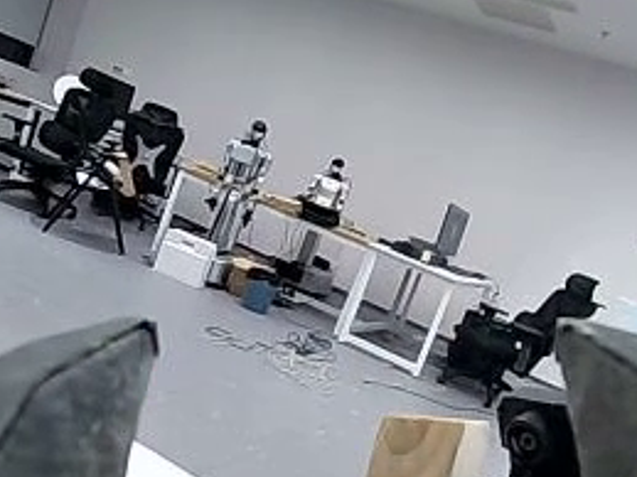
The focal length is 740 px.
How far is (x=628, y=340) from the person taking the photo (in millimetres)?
83

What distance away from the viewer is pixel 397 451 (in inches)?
10.11

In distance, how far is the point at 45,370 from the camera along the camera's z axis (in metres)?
0.073

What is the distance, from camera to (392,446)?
259 millimetres

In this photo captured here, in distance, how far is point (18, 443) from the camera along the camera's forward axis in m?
0.066
